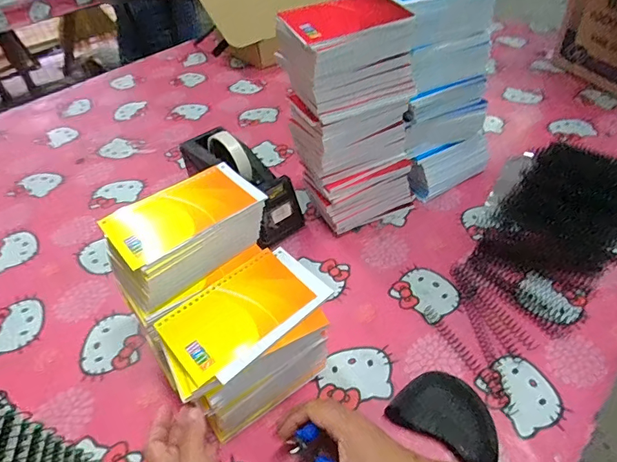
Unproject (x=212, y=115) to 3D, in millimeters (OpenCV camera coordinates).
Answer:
(-201, -242, 928)

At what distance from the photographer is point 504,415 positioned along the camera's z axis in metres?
0.428

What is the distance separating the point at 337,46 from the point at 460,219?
1.060 ft

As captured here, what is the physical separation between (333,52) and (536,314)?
38.2cm

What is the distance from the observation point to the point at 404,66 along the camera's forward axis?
0.523m

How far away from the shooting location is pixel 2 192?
77.7 cm

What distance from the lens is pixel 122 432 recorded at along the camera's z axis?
0.455 metres

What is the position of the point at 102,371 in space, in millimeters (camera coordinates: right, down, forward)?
(-233, 160, 509)

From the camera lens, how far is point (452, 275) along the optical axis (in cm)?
55.8

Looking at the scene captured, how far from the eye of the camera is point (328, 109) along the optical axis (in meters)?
0.499

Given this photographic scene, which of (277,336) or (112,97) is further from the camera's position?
(112,97)

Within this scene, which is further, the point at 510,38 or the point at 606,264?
the point at 510,38

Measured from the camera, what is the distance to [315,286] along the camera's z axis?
425 millimetres

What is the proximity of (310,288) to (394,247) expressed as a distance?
0.219 meters

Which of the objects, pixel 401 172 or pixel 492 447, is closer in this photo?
pixel 492 447

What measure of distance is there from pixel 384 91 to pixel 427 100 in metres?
0.070

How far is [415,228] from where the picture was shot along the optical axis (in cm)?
63.1

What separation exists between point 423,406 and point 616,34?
0.799 meters

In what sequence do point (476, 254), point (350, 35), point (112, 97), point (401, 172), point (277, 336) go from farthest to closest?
point (112, 97) > point (401, 172) > point (476, 254) > point (350, 35) > point (277, 336)

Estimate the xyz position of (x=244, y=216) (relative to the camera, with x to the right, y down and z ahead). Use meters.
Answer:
(-0.063, -0.014, 0.439)

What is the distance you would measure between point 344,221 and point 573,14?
2.334 ft

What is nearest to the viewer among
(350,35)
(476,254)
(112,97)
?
(350,35)

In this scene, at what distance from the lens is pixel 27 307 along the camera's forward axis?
1.913 ft
